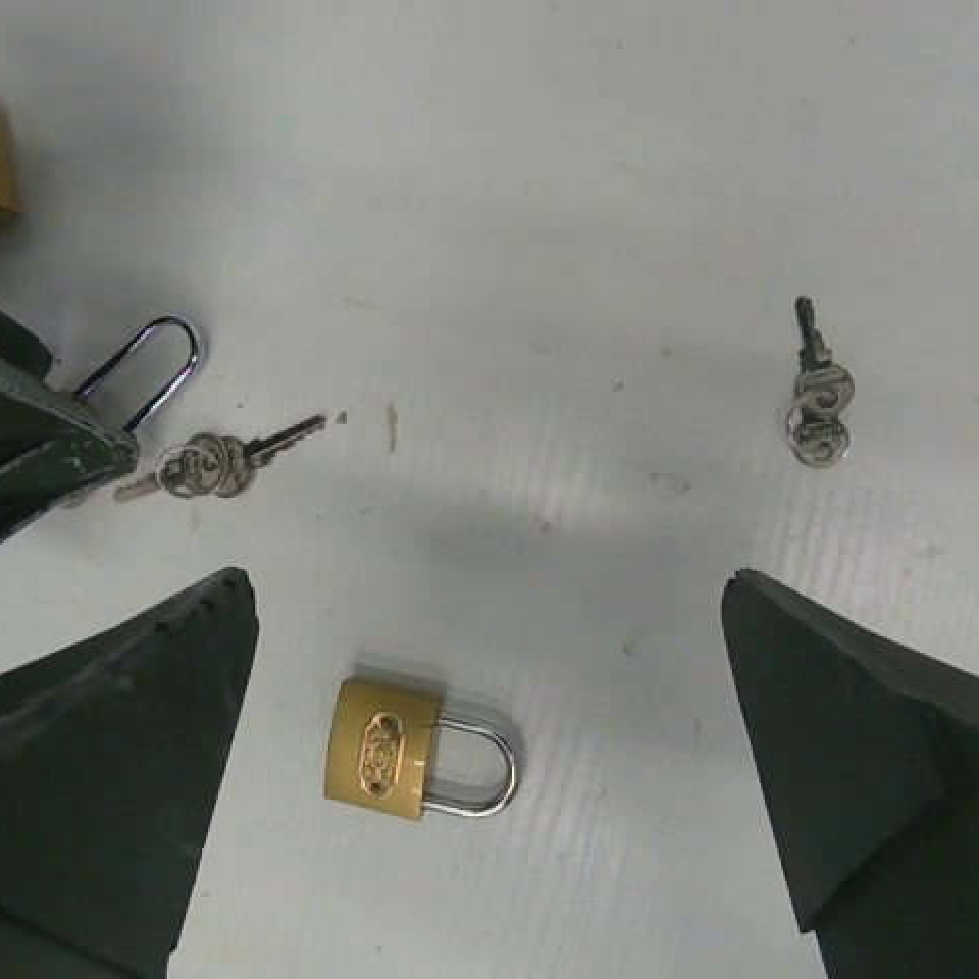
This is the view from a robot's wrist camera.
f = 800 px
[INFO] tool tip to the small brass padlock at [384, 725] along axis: 1.5 centimetres
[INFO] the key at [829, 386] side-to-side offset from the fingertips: right 9.4 centimetres
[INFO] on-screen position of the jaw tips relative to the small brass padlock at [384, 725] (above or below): above
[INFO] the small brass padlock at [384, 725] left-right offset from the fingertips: left 3.2 centimetres
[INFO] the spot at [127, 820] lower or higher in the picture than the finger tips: lower
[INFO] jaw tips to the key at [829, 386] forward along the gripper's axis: 8.3 centimetres
